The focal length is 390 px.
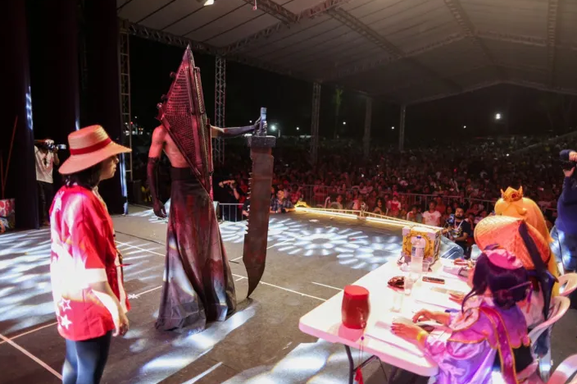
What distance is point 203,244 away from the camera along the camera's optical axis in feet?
11.0

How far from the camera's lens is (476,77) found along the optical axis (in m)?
17.0

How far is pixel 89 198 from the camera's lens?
5.96ft

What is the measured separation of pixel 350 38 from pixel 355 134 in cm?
2847

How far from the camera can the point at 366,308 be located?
6.11 ft

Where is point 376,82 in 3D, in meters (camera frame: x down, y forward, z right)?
(-4.53, 16.11, 3.65)

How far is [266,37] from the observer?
1020cm

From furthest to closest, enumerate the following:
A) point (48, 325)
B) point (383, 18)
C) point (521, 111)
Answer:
point (521, 111) → point (383, 18) → point (48, 325)

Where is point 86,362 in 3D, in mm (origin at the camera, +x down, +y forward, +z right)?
(800, 1830, -951)

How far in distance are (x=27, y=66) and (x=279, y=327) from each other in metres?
6.12

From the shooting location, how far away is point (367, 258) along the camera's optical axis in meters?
5.16

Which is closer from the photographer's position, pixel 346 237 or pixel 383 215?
pixel 346 237

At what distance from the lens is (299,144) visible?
105ft

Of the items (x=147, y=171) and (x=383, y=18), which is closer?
(x=147, y=171)

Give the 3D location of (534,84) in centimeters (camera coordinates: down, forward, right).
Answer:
(-444, 1614, 1022)

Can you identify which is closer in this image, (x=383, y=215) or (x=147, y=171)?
(x=147, y=171)

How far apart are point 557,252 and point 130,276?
461cm

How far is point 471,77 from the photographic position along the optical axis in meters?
17.0

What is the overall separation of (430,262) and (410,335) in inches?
47.1

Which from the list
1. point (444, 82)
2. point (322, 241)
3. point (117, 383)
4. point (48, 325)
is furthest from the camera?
point (444, 82)

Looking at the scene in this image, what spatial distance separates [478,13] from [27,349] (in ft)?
36.0

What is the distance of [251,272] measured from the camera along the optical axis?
3561mm

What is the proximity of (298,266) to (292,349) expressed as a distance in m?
1.91
